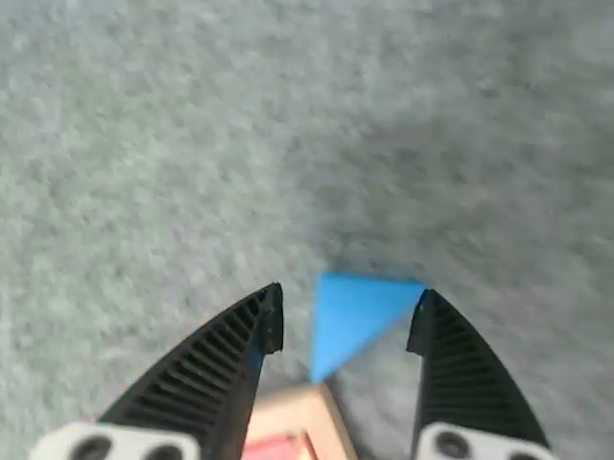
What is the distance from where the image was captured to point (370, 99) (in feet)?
0.446

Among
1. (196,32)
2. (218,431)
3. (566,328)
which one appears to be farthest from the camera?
(196,32)

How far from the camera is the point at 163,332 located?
6.30 inches

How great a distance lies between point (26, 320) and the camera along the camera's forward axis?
6.91 inches

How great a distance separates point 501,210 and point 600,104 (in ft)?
0.127

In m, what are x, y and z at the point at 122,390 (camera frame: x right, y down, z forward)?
(-0.068, 0.063, 0.167)

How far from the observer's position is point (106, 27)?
0.514ft

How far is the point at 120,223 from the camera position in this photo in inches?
6.35

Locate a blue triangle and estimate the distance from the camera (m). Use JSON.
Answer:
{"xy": [354, 316], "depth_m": 0.133}

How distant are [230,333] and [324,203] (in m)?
0.056

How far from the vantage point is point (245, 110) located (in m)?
0.146

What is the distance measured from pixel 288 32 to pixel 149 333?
117 millimetres

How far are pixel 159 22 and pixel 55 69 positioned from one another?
0.152ft

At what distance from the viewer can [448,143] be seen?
131 millimetres

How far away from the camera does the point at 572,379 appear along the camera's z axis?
0.129 meters

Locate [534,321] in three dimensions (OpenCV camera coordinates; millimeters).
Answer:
(69, 29, 130)

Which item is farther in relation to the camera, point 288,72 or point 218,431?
point 288,72
